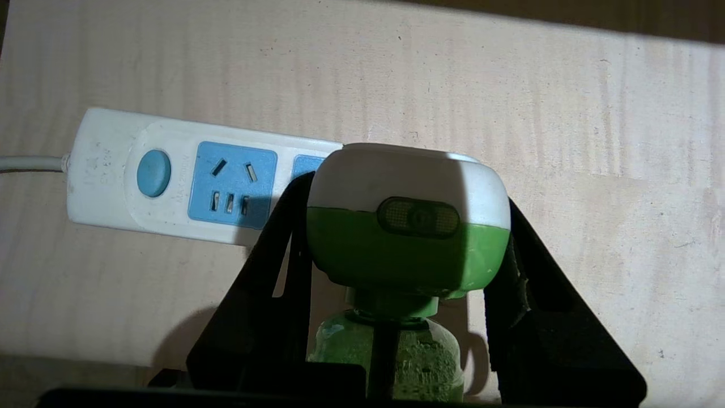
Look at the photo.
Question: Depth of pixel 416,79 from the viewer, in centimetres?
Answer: Looks like 19.1 centimetres.

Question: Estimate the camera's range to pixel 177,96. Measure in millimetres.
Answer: It's about 182 millimetres away.

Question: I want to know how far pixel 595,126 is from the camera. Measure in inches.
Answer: Somewhere near 7.8 inches.

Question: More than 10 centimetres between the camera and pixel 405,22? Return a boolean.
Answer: True

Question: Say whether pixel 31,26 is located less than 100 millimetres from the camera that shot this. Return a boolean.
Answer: False

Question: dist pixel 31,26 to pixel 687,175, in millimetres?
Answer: Best guess: 352 millimetres.

